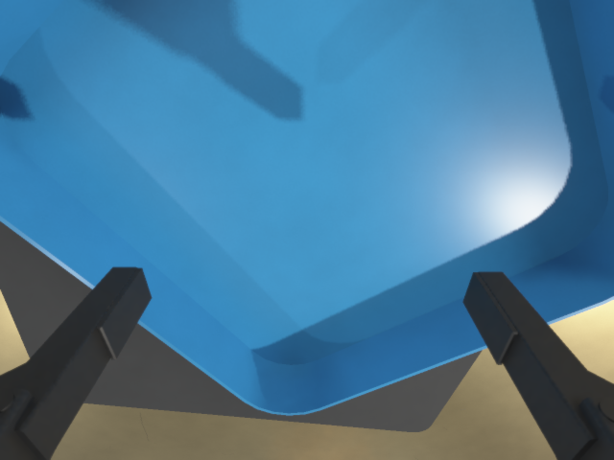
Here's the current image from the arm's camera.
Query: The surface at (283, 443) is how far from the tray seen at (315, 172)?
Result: Around 25.4 centimeters.
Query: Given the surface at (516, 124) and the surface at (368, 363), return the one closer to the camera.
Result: Looks like the surface at (516, 124).
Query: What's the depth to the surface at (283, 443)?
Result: Close to 28.9 centimeters.
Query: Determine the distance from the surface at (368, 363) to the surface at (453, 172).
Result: Approximately 12.0 centimeters.
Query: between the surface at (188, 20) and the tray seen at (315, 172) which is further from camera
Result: the tray seen at (315, 172)
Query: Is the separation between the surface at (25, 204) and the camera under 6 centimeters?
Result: No
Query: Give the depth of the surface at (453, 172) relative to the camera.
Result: 15.2 centimeters, roughly.
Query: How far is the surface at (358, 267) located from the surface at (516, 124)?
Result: ~9.9 centimeters
